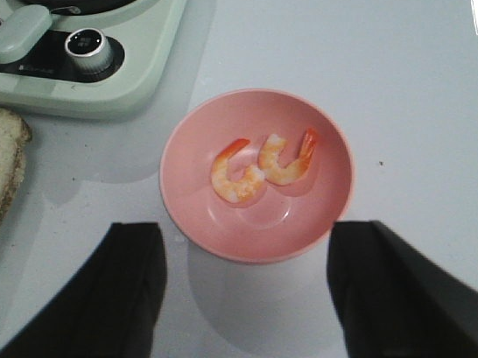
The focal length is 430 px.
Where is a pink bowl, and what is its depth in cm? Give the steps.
Pixel: (277, 226)
Edges: (160, 176), (352, 176)
Apparent span = 352 - 160 = 192 px
True span ≈ 13.2 cm
Distance = focal length × true span / apparent span = 430 × 13.2 / 192 = 29.6 cm
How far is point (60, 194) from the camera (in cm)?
35.9
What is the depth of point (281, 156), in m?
0.347
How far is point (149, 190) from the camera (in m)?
0.357
